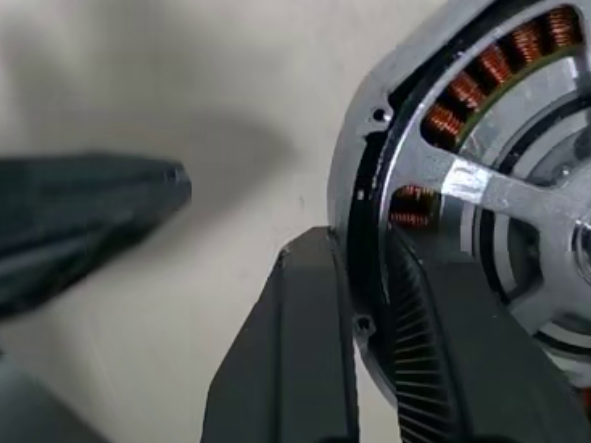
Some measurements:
camera to the motor housing at pixel column 519, row 42 distance pls
a) 13.8 cm b) 21.2 cm c) 32.5 cm d) 9.0 cm
d)
Check if the spot at column 485, row 292 is closer to camera than the spot at column 100, row 128.
a) Yes b) No
a)
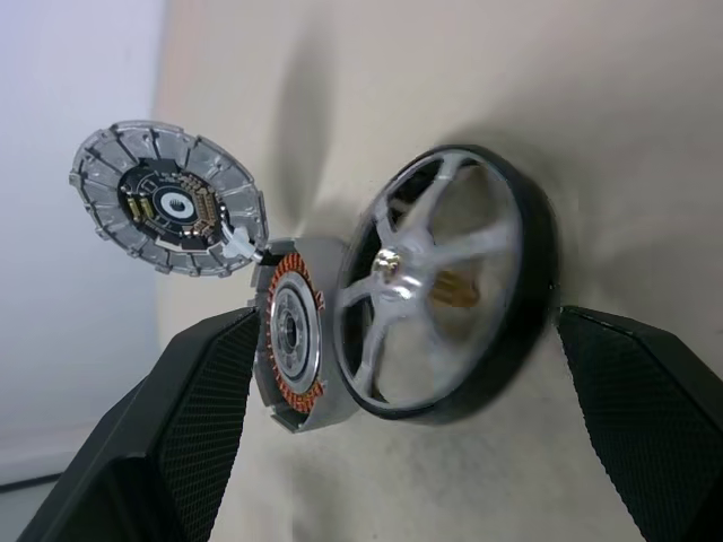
camera to the spot at column 697, row 491 distance pls
a) 3.5 cm b) 6.4 cm
b)
Check if the spot at column 669, row 72 is closer to camera than the spot at column 703, row 424.
a) No b) Yes
a)
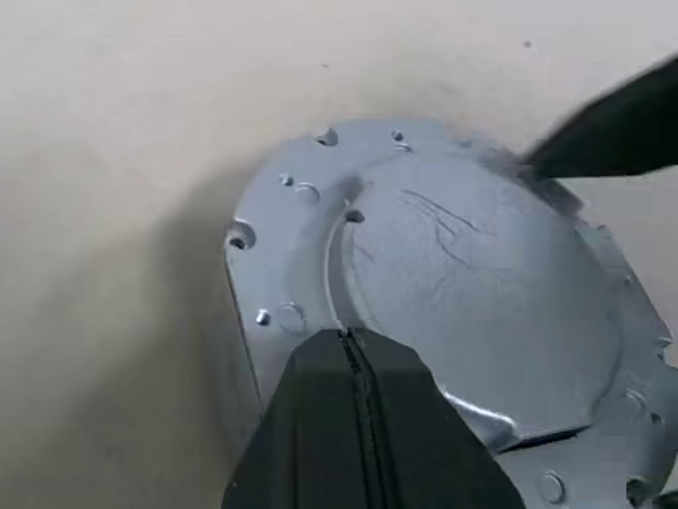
camera to the spot at column 628, row 396 distance pls
a) 21.6 cm b) 6.5 cm c) 11.9 cm d) 39.4 cm
c)
Check if the round silver-grey metal lid at pixel column 468, row 312 is closer to camera than the spot at column 357, row 109.
a) No b) Yes
b)
